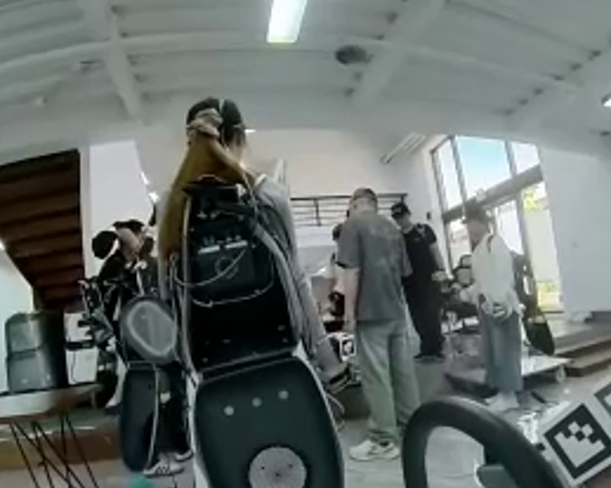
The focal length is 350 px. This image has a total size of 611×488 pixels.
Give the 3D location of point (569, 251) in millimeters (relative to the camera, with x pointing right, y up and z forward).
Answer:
(4078, 57, 4799)

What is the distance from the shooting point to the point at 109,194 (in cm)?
317.4

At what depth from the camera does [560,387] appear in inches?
99.66

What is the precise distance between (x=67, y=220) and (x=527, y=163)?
6259 millimetres

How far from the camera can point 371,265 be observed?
6.994 ft

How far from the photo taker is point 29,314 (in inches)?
130.98

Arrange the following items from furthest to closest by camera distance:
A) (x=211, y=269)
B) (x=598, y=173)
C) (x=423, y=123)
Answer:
(x=598, y=173), (x=423, y=123), (x=211, y=269)

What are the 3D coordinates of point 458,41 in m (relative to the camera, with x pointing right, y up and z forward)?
(1.183, 1.673, 2.655)

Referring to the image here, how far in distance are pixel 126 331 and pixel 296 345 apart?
448 mm

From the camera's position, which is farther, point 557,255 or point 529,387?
point 557,255

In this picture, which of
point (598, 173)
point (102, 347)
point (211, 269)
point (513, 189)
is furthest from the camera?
point (513, 189)

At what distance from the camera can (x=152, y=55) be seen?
2517mm

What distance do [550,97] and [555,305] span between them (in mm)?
3269

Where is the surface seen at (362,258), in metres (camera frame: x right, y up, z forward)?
(0.340, -0.081, 2.142)

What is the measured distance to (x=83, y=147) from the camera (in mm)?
3026

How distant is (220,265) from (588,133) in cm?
544.9

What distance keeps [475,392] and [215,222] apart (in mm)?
2854

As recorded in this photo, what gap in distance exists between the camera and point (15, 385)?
10.202 ft

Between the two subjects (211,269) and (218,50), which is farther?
(218,50)

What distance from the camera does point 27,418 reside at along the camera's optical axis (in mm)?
938

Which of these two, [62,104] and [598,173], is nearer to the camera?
[62,104]

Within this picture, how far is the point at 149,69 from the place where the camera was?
8.725 feet

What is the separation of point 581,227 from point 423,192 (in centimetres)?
253.0
